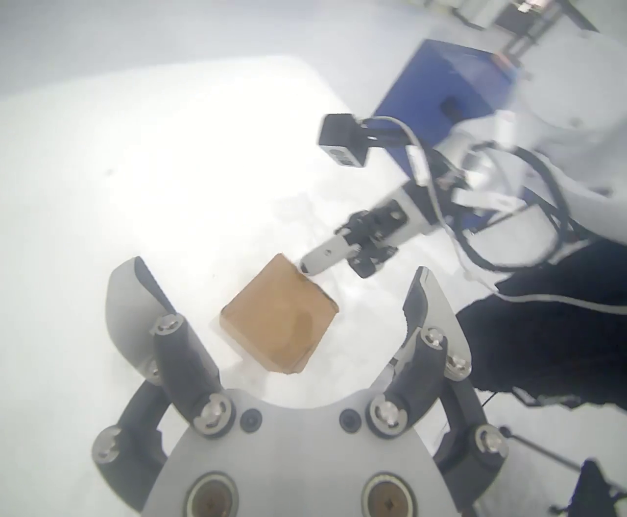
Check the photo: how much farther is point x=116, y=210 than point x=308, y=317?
Roughly 4.9 cm.
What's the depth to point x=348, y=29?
I'd estimate 225.9 cm.
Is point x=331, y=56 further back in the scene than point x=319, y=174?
yes
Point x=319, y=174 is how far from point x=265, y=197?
Roughly 11.7 cm in a straight line.
